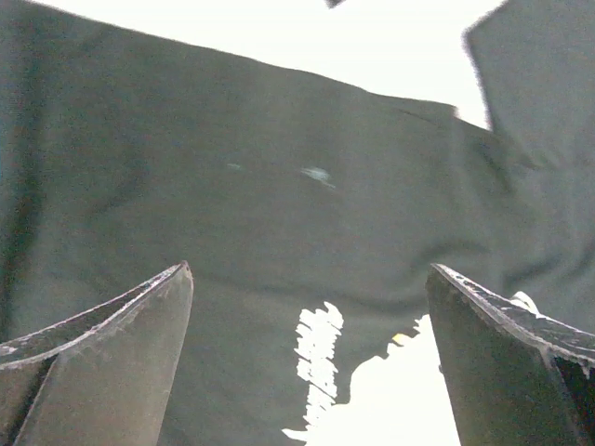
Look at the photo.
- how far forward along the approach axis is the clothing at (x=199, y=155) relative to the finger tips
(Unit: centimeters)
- Estimated 8.8 centimeters.
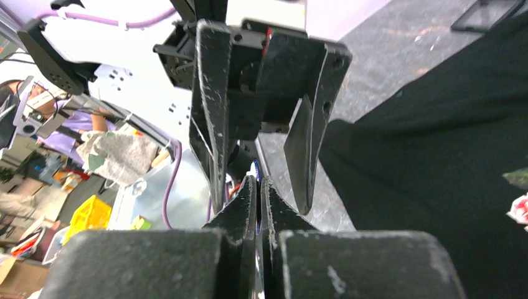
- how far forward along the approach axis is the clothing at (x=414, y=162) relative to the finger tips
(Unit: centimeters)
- Estimated 14.3 centimeters.
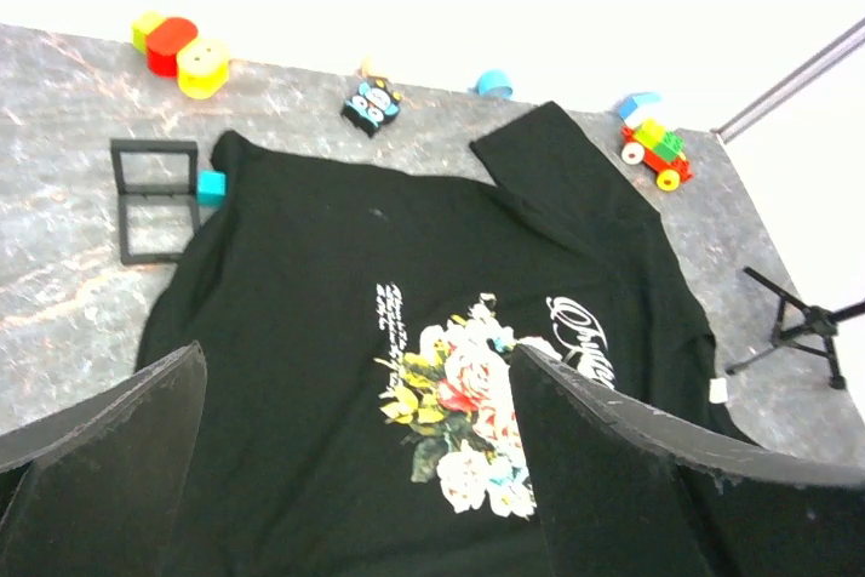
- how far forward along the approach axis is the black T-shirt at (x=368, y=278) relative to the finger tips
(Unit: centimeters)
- Estimated 26.9 centimeters.
